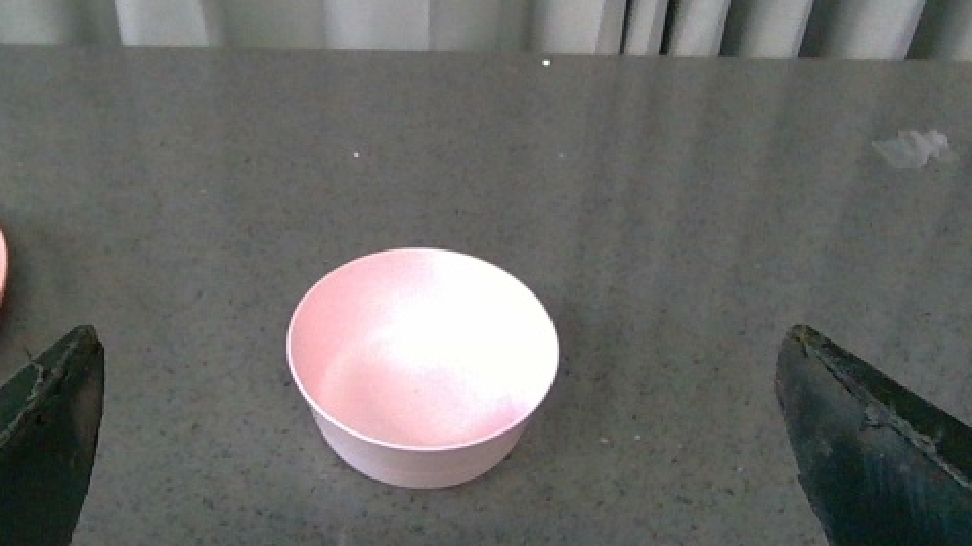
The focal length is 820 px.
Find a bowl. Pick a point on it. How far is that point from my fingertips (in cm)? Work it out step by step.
Where the fingertips would meet: pixel (436, 350), depth ≈ 10.0 cm
Bowl: pixel (420, 350), depth ≈ 42.3 cm
Forward = object depth - fingertip depth = 42.3 - 10.0 = 32.3 cm
Right of the fingertips ≈ 1.7 cm
Down from the fingertips ≈ 7.3 cm
Distance = √(forward² + right² + down²) = √(32.3² + 1.7² + 7.3²) = 33.2 cm
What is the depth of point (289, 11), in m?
0.74
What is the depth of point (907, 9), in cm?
66.6
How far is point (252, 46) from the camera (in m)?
0.77
